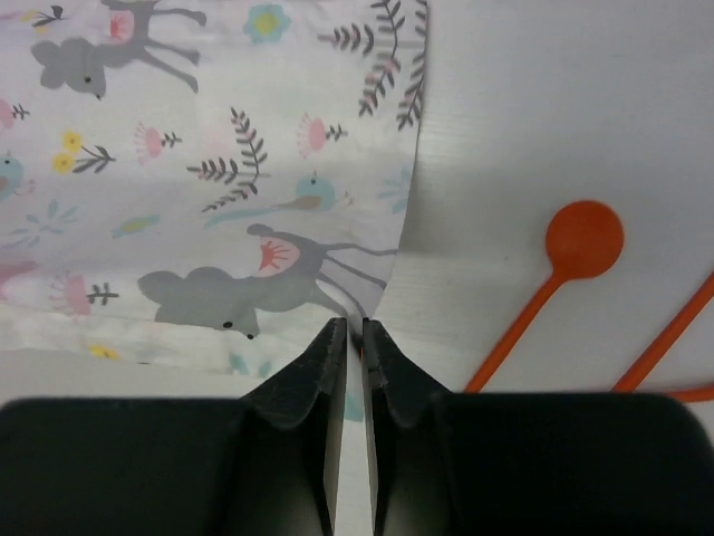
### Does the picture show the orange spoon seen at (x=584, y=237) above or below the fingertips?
Above

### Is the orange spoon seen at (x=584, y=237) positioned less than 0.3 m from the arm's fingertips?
Yes

